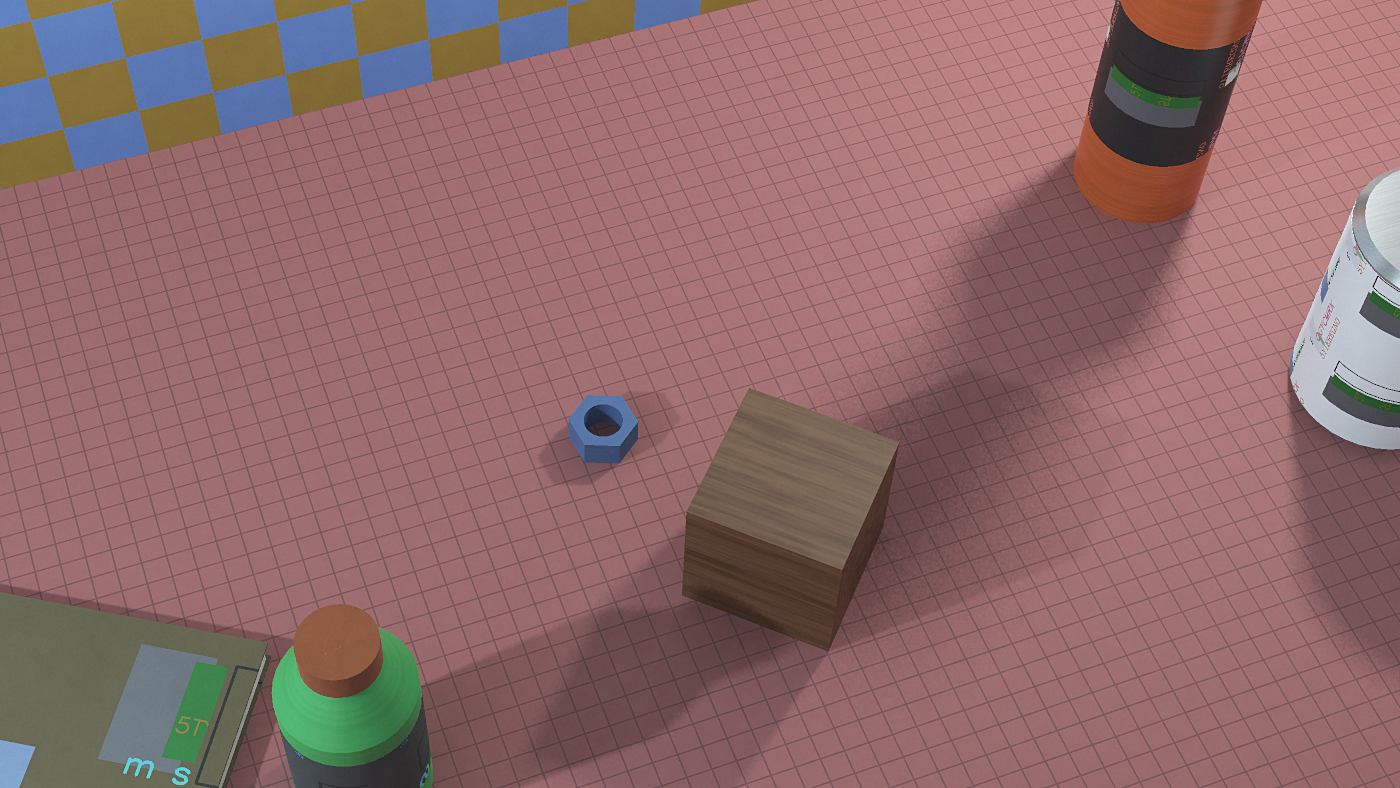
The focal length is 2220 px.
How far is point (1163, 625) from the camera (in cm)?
90.9
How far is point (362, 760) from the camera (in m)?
0.789
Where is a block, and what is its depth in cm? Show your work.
Position in the image: (787, 518)
Endpoints: (746, 619), (824, 415)
Size in the image = sqrt((824 - 746)^2 + (619 - 415)^2) = 218 px
Physical size: about 8.9 cm
Depth = focal length * physical size / size in the image = 2220 * 8.9 / 218 = 90.6 cm
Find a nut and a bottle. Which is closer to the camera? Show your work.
Nut: pixel (607, 414), depth: about 95.3 cm
Bottle: pixel (351, 705), depth: about 77.6 cm
Comparison: 77.6 < 95.3
Closer: bottle
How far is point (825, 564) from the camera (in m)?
0.846
